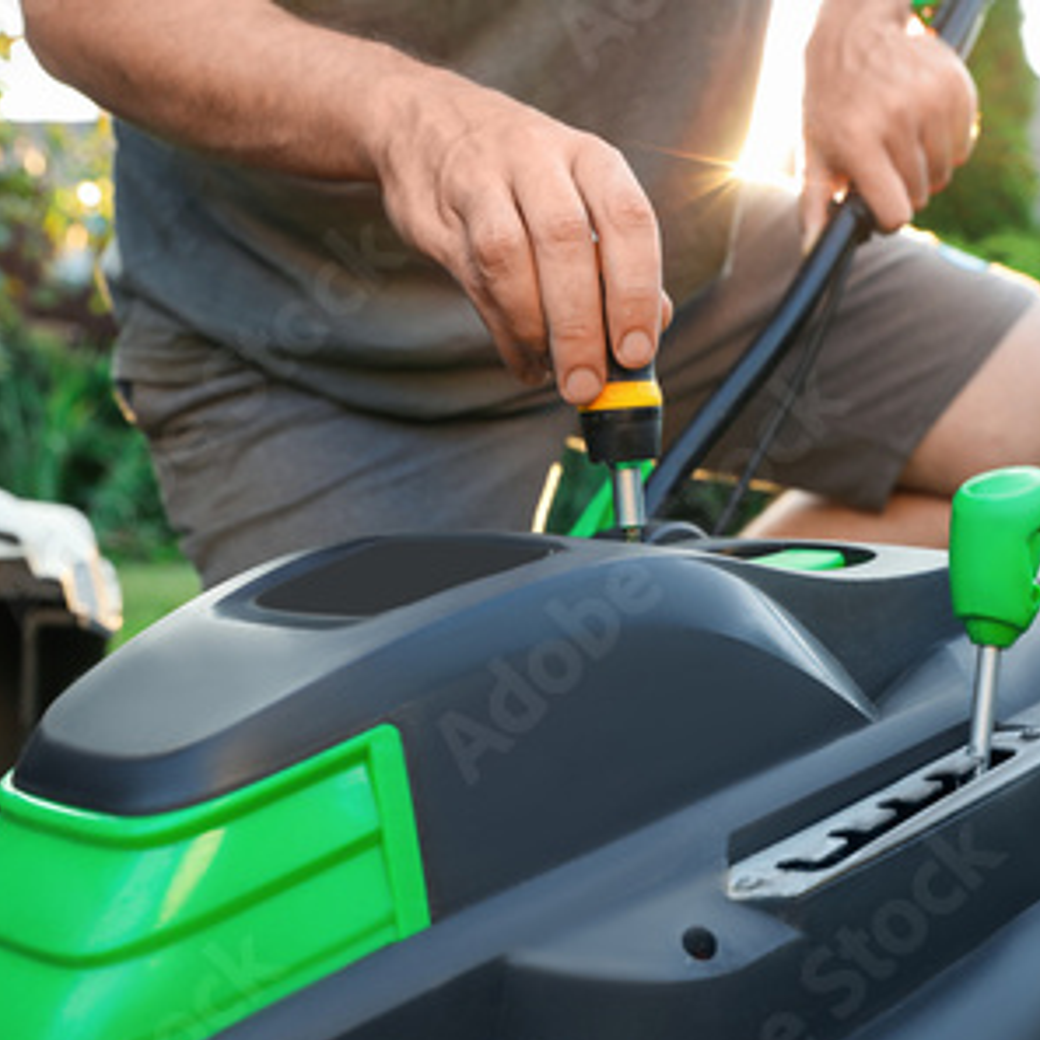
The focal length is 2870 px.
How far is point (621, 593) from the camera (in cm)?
120.6
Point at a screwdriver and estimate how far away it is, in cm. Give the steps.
Pixel: (625, 439)
Endpoints: (614, 358), (632, 541)
Size in the image = sqrt((632 - 614)**2 + (541 - 358)**2) = 184 px
Actual size ~ 8.6 cm
Distance = focal length * actual size / size in the image = 2870 * 8.6 / 184 = 134.1 cm
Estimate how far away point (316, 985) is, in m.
1.133
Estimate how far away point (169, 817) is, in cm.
112.7
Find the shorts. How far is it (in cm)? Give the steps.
Pixel: (502, 460)
Endpoints: (166, 495), (1034, 299)
Size in the image = sqrt((1034 - 166)**2 + (495 - 299)**2) = 890 px
Actual size ~ 55.3 cm
Distance = focal length * actual size / size in the image = 2870 * 55.3 / 890 = 178.3 cm
